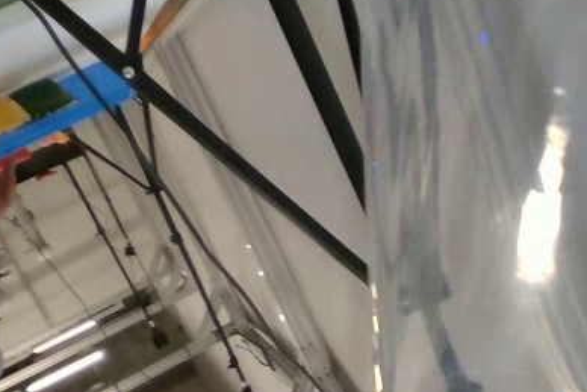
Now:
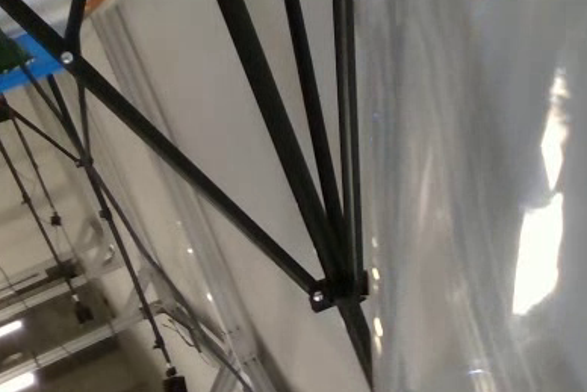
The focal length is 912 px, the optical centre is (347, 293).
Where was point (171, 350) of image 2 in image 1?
[246, 370]
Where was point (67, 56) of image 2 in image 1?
[128, 71]
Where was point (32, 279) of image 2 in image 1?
[110, 309]
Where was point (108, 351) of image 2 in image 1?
[185, 376]
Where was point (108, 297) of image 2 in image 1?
[182, 322]
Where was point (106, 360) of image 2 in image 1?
[184, 385]
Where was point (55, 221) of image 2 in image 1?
[129, 251]
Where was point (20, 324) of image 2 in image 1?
[100, 354]
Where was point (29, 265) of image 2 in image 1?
[107, 296]
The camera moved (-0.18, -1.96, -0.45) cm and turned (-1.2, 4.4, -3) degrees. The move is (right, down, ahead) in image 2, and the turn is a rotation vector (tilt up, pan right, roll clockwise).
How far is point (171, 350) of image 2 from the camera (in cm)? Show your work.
Same point in image 1: (246, 370)
Lens distortion: small
With the camera's turn undone = (246, 370) rotated by (1.2, -4.4, 3) degrees = (171, 344)
Shift in y = 344 - 350 = -6 px, too small to triangulate
Depth by eye ≈ 376.4 cm
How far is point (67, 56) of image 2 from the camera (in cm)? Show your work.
Same point in image 1: (128, 71)
Lens distortion: small
With the camera's turn undone = (128, 71) rotated by (1.2, -4.4, 3) degrees = (64, 32)
Shift in y = 32 - 56 = -24 px
Pixels from centre = 32 - 293 = -261 px
Depth = (focal length · move down - pixels from centre · move ahead) / shift = (912 · (-1.96) - (-261) · (-0.45)) / (-24) = (-1787.52 - 117.45) / (-24) = -1904.97 / (-24) = 79.4 cm
